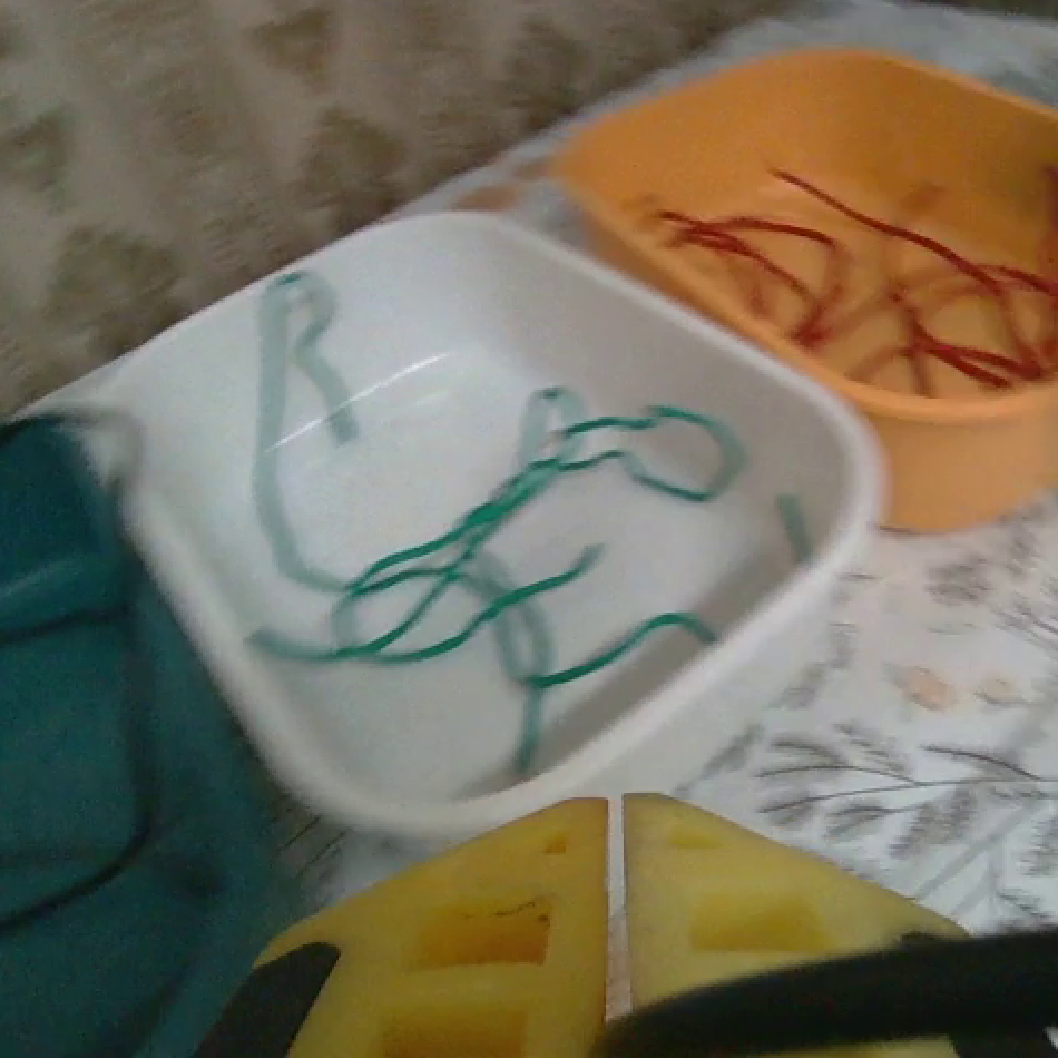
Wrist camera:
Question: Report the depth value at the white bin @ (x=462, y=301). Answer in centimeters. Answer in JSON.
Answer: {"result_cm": 35.7}

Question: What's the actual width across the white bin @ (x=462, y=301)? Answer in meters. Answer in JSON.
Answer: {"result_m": 0.164}

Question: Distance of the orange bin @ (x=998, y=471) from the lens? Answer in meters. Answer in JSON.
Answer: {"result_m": 0.247}

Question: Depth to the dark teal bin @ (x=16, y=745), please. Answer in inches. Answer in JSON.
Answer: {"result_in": 10.8}

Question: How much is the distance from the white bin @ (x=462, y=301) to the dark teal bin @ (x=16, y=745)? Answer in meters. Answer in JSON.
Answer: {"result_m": 0.223}

